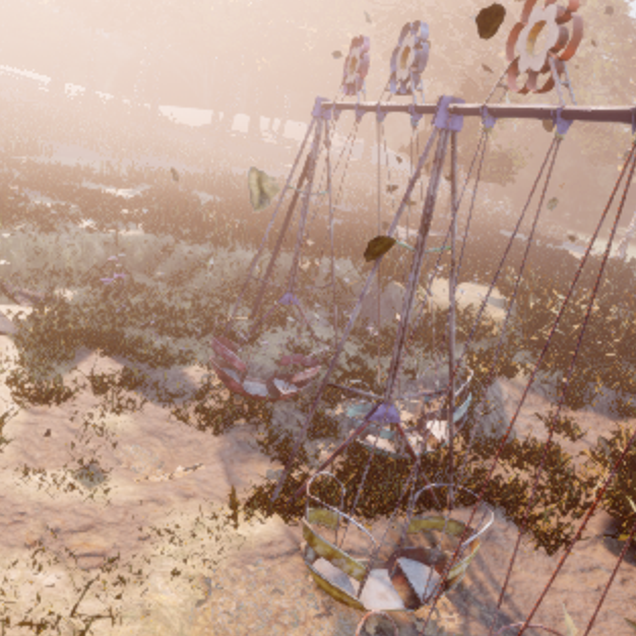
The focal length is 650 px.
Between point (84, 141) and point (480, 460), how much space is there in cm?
4648

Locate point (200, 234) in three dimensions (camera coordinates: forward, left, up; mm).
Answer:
(24159, 4406, 3173)

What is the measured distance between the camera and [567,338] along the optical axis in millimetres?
19280

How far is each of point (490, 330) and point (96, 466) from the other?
12546 mm

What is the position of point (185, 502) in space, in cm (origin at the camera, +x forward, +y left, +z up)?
(958, 191, -264)

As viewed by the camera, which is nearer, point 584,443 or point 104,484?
point 104,484

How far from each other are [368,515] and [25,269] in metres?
13.3

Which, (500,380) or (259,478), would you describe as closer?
(259,478)

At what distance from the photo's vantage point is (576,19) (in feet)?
20.4

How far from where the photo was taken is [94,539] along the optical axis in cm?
848

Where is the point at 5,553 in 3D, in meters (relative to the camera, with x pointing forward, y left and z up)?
(7.94, 3.73, -2.78)

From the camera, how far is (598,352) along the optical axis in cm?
1966

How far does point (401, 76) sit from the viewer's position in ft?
32.9

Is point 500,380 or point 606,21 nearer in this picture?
point 500,380

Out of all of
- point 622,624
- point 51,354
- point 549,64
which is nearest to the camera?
point 549,64

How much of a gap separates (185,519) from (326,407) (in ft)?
14.9

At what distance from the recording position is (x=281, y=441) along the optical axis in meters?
12.4

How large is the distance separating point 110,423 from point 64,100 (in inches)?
2495

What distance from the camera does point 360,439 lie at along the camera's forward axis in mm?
12072

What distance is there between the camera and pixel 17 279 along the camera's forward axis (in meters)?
17.8

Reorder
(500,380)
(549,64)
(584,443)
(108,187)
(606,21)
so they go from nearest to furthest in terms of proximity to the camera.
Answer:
1. (549,64)
2. (584,443)
3. (500,380)
4. (108,187)
5. (606,21)

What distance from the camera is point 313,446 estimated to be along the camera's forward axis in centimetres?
1251

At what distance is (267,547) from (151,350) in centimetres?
732
